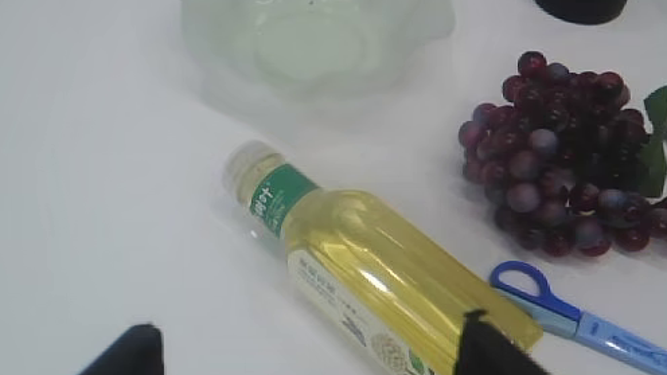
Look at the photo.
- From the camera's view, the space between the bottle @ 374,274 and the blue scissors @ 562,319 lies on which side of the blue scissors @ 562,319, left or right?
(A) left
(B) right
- (A)
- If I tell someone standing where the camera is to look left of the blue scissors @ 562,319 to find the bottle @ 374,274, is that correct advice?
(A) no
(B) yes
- (B)
